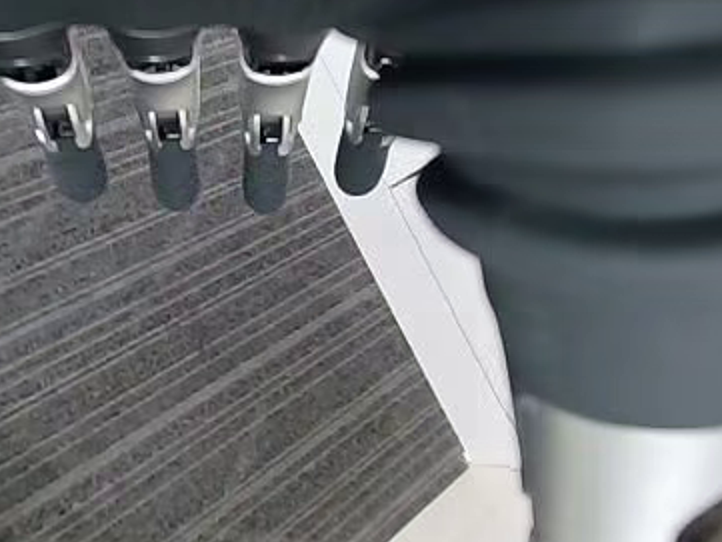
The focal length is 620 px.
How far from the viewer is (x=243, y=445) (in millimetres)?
642

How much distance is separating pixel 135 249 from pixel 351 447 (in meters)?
0.333

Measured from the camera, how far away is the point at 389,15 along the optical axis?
64mm

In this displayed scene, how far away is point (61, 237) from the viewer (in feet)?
1.902

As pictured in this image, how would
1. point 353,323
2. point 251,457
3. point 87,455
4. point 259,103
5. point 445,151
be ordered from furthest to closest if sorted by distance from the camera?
point 353,323
point 251,457
point 87,455
point 259,103
point 445,151

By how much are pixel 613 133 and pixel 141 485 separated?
0.610 metres

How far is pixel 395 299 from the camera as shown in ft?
2.624

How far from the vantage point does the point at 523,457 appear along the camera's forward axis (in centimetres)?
7.5

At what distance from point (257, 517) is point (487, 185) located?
640 millimetres

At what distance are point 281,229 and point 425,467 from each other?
34.2 cm

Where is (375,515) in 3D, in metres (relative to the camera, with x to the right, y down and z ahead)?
(0.015, 0.284, 0.718)

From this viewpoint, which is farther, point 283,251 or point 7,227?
point 283,251

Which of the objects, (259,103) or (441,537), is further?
(441,537)

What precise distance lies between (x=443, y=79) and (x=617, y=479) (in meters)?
0.042

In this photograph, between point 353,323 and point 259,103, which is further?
point 353,323

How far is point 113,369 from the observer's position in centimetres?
58.1

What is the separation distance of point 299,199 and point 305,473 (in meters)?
0.321

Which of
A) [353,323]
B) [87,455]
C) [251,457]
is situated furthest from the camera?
[353,323]

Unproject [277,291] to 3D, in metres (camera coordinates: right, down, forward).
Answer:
(-0.098, 0.023, 0.710)

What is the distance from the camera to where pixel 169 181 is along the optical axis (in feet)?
0.594

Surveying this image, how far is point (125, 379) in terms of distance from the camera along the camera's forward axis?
58.6 centimetres

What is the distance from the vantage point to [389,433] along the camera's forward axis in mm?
756

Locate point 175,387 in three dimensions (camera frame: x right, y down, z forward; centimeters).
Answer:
(-19.1, 11.9, 61.3)
